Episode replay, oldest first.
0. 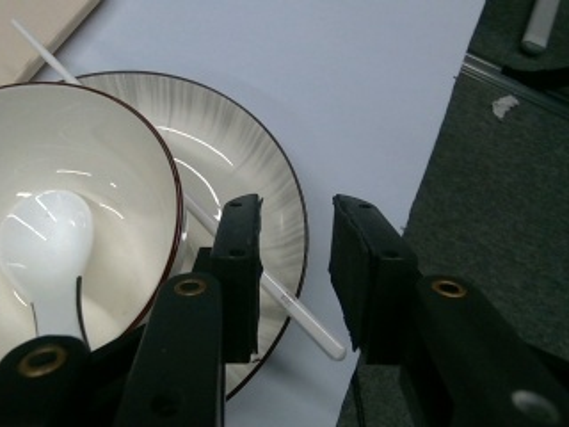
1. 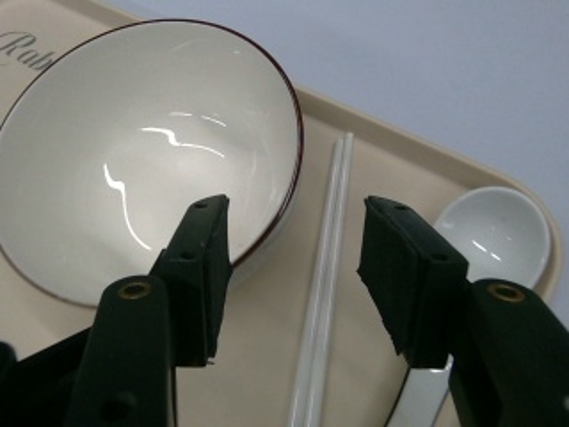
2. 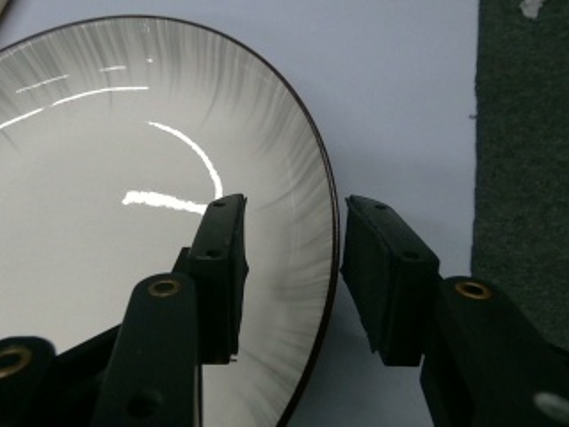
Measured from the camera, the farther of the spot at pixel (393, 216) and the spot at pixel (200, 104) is the spot at pixel (200, 104).
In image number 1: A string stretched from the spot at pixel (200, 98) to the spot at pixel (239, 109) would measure 2.0 centimetres.
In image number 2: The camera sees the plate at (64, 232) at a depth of 15.1 centimetres.
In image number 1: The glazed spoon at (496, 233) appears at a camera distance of 16.1 centimetres.
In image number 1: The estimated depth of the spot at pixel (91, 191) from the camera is 17.2 centimetres.
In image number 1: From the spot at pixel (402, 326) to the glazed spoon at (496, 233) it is 10.0 centimetres.
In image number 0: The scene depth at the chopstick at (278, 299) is 17.0 centimetres.
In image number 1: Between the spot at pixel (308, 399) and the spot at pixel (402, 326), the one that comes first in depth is the spot at pixel (402, 326).
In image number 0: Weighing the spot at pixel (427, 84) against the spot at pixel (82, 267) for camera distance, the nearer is the spot at pixel (82, 267).
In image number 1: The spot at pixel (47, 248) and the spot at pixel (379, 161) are 15.4 centimetres apart.
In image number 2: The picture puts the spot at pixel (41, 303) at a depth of 14.2 centimetres.
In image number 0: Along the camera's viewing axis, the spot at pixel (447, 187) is 99.8 centimetres out.
